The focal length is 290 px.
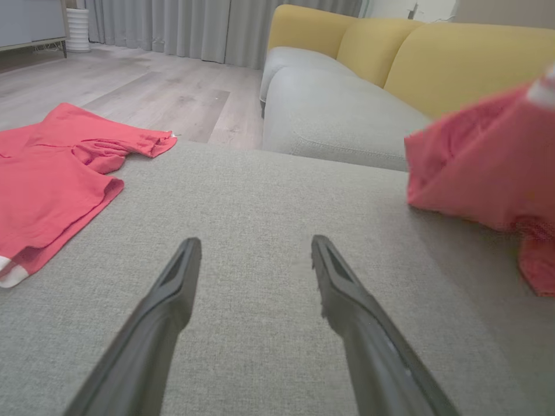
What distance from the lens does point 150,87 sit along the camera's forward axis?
205.3 centimetres

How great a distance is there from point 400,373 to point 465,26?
1464mm

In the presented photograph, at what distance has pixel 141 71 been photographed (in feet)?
8.03

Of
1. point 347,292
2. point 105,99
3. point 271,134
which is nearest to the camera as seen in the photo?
point 347,292

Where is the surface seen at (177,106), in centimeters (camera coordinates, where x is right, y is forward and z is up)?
(-63.8, 179.8, 65.0)

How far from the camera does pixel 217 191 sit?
32.0 centimetres

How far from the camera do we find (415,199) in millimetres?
346

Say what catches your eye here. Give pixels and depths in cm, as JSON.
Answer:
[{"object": "rounded grey fabric sofa cushion", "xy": [324, 109], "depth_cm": 81.9}, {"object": "white ribbed cylindrical vessel", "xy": [78, 30], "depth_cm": 259.7}]

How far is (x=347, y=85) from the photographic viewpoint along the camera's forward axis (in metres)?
1.22

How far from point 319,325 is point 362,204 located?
185 mm

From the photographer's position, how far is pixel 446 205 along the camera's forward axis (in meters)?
0.33

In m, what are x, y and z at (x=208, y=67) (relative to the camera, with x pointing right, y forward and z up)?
(-0.747, 3.105, 1.529)

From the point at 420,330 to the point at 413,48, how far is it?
1546mm

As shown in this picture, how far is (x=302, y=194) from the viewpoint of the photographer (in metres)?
0.35

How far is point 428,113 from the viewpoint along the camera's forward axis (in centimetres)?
117.4

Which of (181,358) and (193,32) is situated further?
(193,32)

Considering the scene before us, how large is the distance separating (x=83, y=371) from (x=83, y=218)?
0.14 meters

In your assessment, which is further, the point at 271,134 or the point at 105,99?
the point at 105,99
